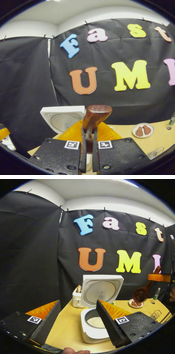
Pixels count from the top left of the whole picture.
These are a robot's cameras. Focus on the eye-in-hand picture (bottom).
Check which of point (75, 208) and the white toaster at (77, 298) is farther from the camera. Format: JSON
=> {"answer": "point (75, 208)"}
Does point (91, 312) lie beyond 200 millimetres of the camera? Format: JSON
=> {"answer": true}
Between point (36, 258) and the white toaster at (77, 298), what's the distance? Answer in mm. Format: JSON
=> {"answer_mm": 542}
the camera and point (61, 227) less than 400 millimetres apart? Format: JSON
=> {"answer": false}
